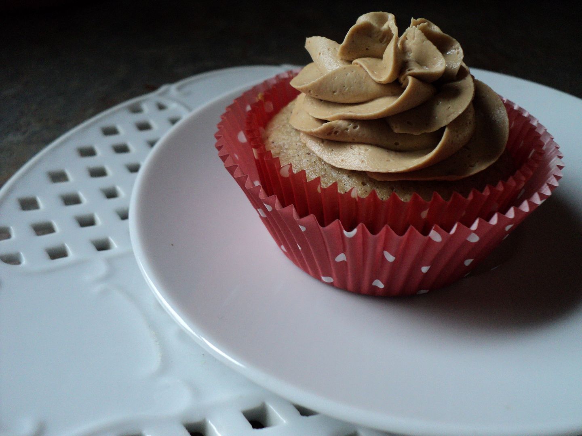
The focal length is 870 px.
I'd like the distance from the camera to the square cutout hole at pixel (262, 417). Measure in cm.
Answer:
17.7cm
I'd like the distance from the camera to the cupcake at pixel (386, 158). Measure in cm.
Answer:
18.1cm
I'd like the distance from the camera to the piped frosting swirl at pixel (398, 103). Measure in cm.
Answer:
18.0cm
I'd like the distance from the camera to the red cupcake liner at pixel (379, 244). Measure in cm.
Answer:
17.8cm
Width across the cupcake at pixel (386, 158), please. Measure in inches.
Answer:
2.9in
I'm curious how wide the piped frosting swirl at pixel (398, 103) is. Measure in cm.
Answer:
4.6cm
